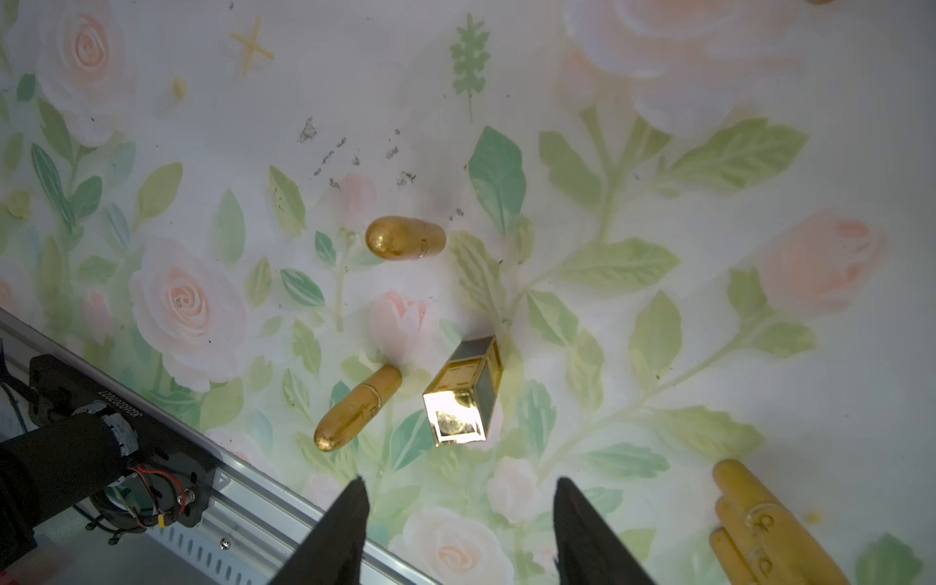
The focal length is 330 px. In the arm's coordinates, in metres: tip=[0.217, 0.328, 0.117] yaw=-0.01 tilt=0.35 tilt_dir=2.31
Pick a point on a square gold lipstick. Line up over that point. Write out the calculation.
Square gold lipstick: at (463, 390)
Going straight down, the gripper lands at: (485, 417)
Offset right in the image ≈ -0.009 m
Offset up in the image ≈ 0.009 m
Image right, in the arm's axes = (cos(yaw), sin(yaw)) = (cos(-0.01), sin(-0.01)) = (1.000, -0.010)
Image up, in the arm's axes = (-sin(yaw), cos(yaw)) = (0.010, 1.000)
Move = offset right · image right + offset up · image up = -0.009 · (1.000, -0.010) + 0.009 · (0.010, 1.000) = (-0.009, 0.009) m
Goal = tip + move = (0.217, 0.328) + (-0.009, 0.009) = (0.208, 0.337) m
Distance to move = √((-0.009)² + 0.009²) = 0.013 m
Lined up before the move (within 0.02 m)? 0.013 < 0.02, so yes
